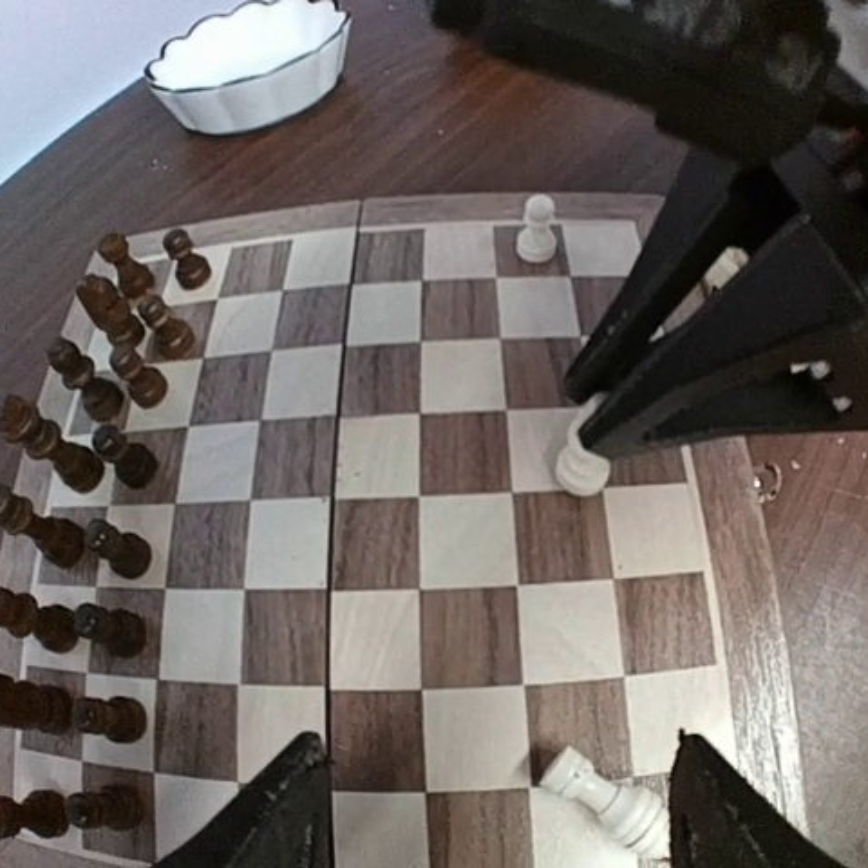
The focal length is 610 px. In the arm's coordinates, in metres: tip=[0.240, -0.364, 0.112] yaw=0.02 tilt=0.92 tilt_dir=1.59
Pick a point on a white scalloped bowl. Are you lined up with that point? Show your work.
White scalloped bowl: at (228, 89)
Going straight down, the gripper lands at: (501, 764)
Offset right in the picture ≈ -0.157 m
Offset up in the picture ≈ 0.320 m
Picture right, in the arm's axes = (cos(yaw), sin(yaw)) = (cos(0.02), sin(0.02)) = (1.000, 0.020)
Picture up, in the arm's axes = (-sin(yaw), cos(yaw)) = (-0.020, 1.000)
Move = offset right × picture right + offset up × picture up = -0.157 × (1.000, 0.020) + 0.320 × (-0.020, 1.000) = (-0.163, 0.317) m
Goal = tip + move = (0.240, -0.364) + (-0.163, 0.317) = (0.077, -0.047) m
Length of the move = √((-0.163)² + 0.317²) = 0.356 m
Lined up (within 0.02 m)? 0.356 ≥ 0.02, so no
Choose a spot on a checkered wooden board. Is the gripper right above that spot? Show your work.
Checkered wooden board: at (377, 577)
Going straight down, the gripper lands at: (501, 764)
Offset right in the picture ≈ -0.038 m
Offset up in the picture ≈ 0.055 m
Picture right, in the arm's axes = (cos(yaw), sin(yaw)) = (cos(0.02), sin(0.02)) = (1.000, 0.020)
Picture up, in the arm's axes = (-sin(yaw), cos(yaw)) = (-0.020, 1.000)
Move = offset right × picture right + offset up × picture up = -0.038 × (1.000, 0.020) + 0.055 × (-0.020, 1.000) = (-0.039, 0.054) m
Goal = tip + move = (0.240, -0.364) + (-0.039, 0.054) = (0.201, -0.310) m
Length of the move = √((-0.039)² + 0.054²) = 0.067 m
Lined up (within 0.02 m)? 0.067 ≥ 0.02, so no
